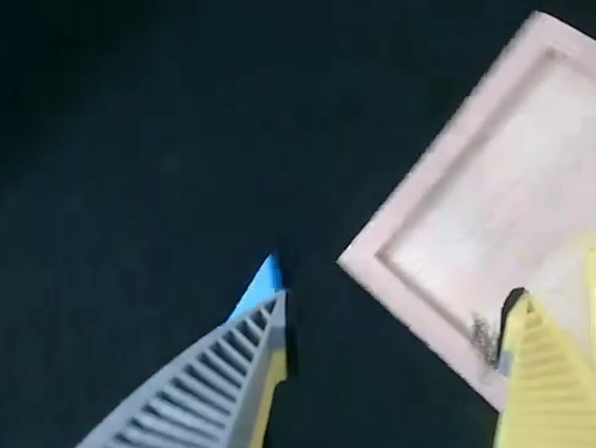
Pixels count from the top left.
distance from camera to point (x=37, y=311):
26.7cm
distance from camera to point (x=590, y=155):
18.9cm
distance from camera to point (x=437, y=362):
19.8cm
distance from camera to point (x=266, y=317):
11.6cm
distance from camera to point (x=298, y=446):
21.1cm
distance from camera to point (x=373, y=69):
22.6cm
